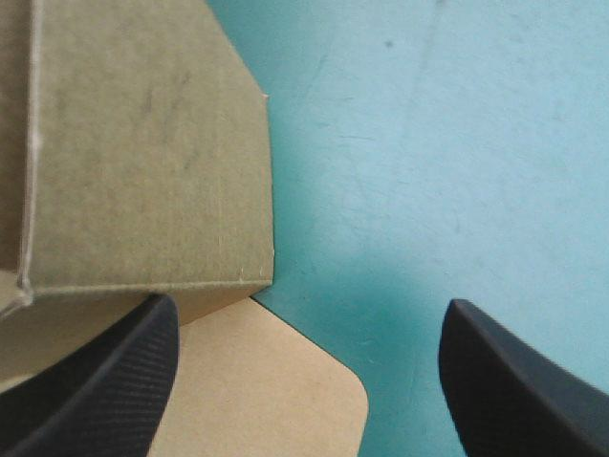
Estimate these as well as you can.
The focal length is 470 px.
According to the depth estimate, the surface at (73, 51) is 0.099 metres from the camera.
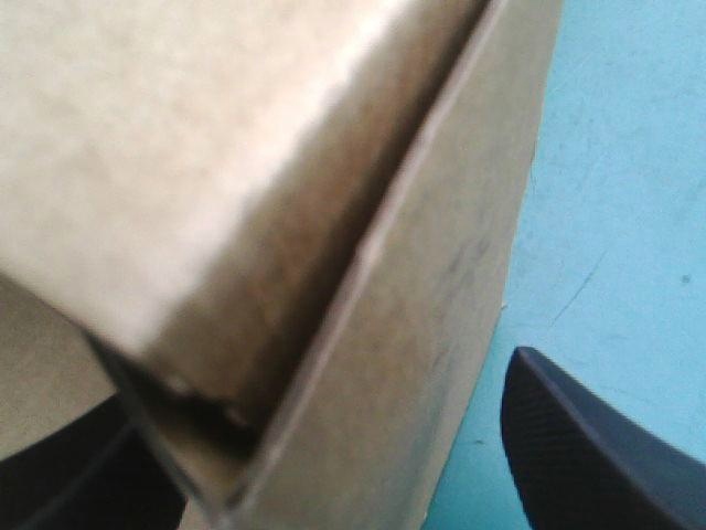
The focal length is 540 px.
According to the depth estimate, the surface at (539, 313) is 0.230 metres from the camera.
